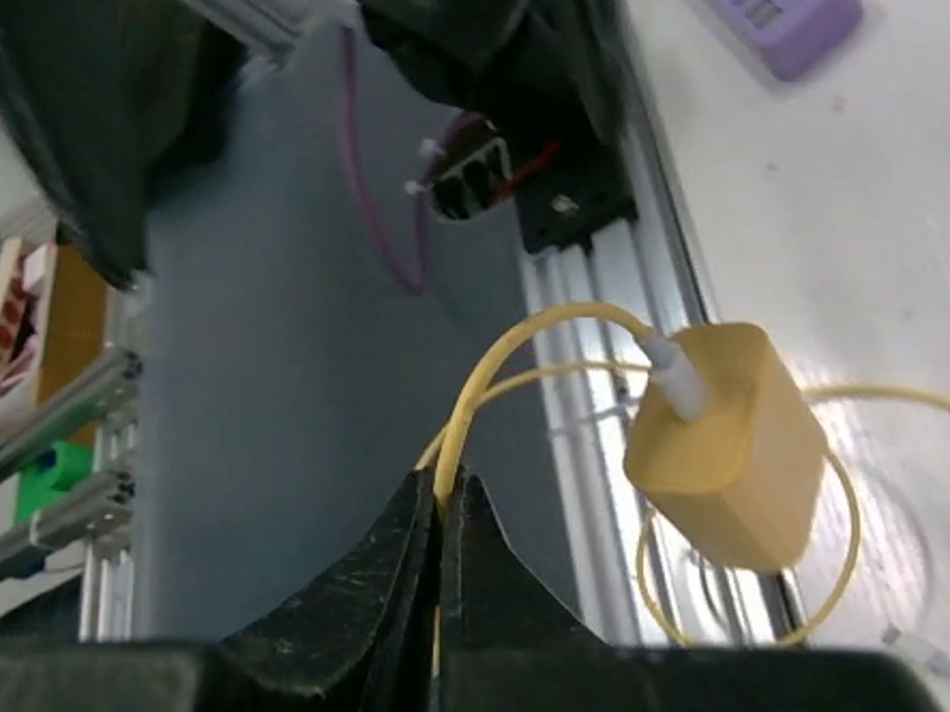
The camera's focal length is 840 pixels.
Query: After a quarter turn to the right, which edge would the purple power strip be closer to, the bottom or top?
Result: Bottom
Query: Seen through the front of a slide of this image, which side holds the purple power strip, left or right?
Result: Right
